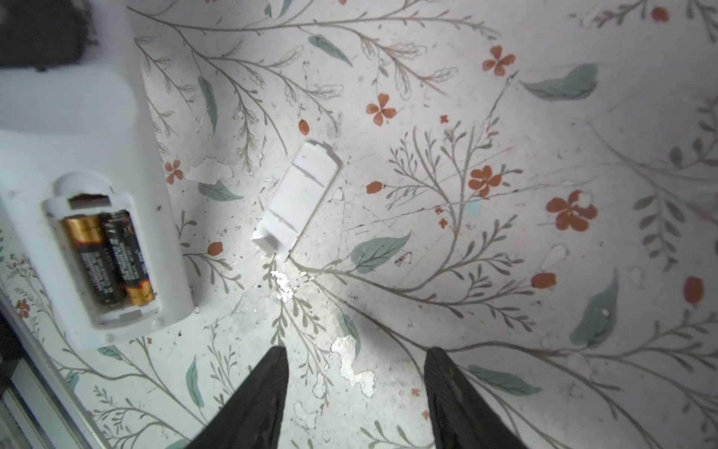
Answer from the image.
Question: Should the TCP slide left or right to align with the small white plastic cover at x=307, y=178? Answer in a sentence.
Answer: Measured against the claw, the small white plastic cover at x=307, y=178 lies left.

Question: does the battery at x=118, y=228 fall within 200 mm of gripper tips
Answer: yes

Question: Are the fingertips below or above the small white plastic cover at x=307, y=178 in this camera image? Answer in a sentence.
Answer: In the camera image, the fingertips are below the small white plastic cover at x=307, y=178.

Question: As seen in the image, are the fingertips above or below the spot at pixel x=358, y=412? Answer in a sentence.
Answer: In the image, the fingertips are above the spot at pixel x=358, y=412.

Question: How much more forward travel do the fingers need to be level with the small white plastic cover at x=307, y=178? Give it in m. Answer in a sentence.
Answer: In the pointing direction, the distance still to close between the jaws and the small white plastic cover at x=307, y=178 is 0.065 m.

